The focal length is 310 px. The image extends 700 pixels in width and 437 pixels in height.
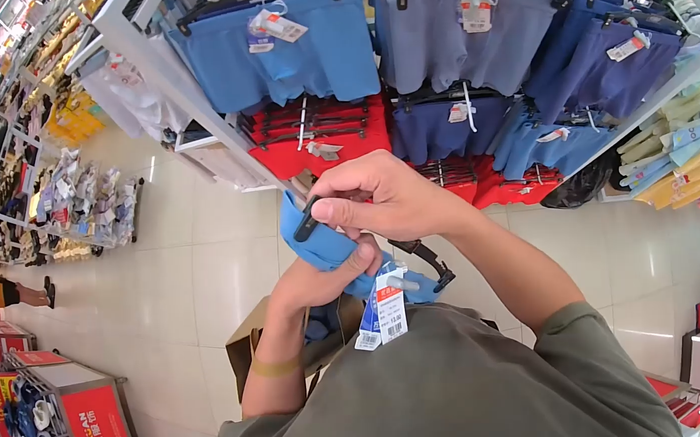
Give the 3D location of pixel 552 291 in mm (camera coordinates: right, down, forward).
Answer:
(209, 77, 265)

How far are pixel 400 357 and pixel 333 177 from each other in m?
0.203

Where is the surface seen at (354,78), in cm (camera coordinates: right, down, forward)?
(-0.1, -27.2, 55.7)

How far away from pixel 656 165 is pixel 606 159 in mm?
319

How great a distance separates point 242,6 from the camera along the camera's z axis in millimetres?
405

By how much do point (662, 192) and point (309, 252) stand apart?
1351 mm

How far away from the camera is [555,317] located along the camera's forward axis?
27.4cm

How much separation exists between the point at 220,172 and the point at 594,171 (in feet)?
5.111

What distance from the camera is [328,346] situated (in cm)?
63.1

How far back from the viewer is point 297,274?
0.328 m

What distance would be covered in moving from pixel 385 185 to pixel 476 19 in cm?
38.8

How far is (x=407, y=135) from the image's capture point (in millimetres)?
857

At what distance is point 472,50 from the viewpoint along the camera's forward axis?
0.497m

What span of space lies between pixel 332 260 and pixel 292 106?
1.636 feet

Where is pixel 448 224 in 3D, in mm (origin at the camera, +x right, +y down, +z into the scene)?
(86, 6, 261)

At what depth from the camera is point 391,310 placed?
1.192 ft

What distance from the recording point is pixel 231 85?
570 millimetres

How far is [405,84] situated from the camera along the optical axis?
0.587 meters
